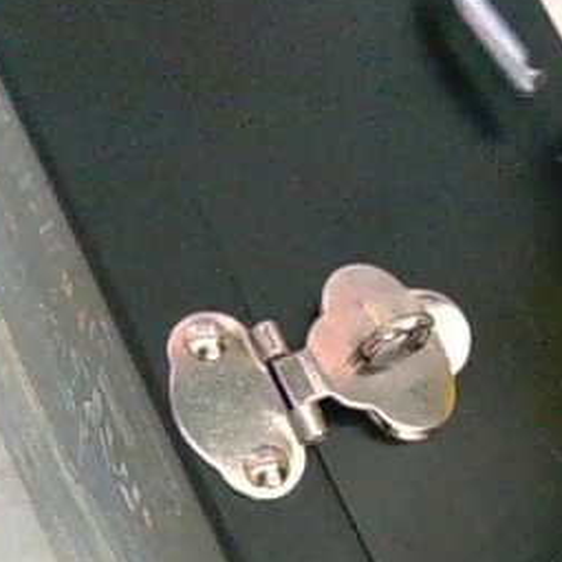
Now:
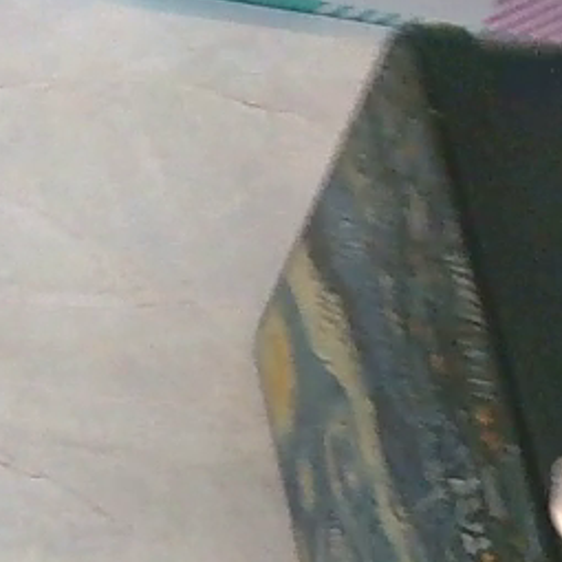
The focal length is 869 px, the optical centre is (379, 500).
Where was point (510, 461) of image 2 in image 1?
[111, 350]
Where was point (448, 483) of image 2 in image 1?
[83, 411]
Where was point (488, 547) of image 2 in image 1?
[140, 499]
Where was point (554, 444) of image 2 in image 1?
[168, 304]
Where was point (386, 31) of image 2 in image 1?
out of view
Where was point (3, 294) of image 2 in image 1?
out of view
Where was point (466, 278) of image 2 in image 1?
out of view
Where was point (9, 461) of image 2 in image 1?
out of view
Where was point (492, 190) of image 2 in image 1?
out of view
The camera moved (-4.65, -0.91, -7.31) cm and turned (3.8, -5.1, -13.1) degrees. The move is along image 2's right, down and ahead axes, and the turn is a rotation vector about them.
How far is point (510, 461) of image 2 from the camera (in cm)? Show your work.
In image 1: (111, 350)
Lens distortion: small
Corrected for the turn = (111, 350) rotated by (-3.8, 5.1, 13.1) degrees = (228, 365)
Shift in x = 228 − 510 = -282 px
Pixels from centre = 228 − 379 = -151 px
Depth = (focal length × move right − pixels from centre × move ahead) ÷ shift = (869 × (-4.65) − (-151) × (-7.31)) ÷ (-282) = (-4040.85 − 1103.81) ÷ (-282) = -5144.66 ÷ (-282) = 18.2 cm
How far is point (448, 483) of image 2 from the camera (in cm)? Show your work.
In image 1: (83, 411)
Lens distortion: small
Corrected for the turn = (83, 411) rotated by (-3.8, 5.1, 13.1) degrees = (188, 416)
Shift in x = 188 − 448 = -260 px
Pixels from centre = 188 − 379 = -191 px
Depth = (focal length × move right − pixels from centre × move ahead) ÷ shift = (869 × (-4.65) − (-191) × (-7.31)) ÷ (-260) = (-4040.85 − 1396.21) ÷ (-260) = -5437.06 ÷ (-260) = 20.9 cm
